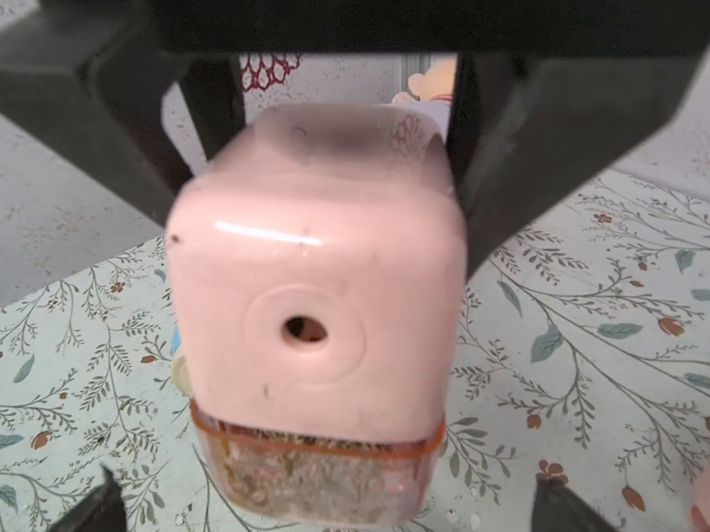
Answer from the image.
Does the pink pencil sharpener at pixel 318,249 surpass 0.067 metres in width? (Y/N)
N
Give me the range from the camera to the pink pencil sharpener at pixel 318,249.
7 centimetres
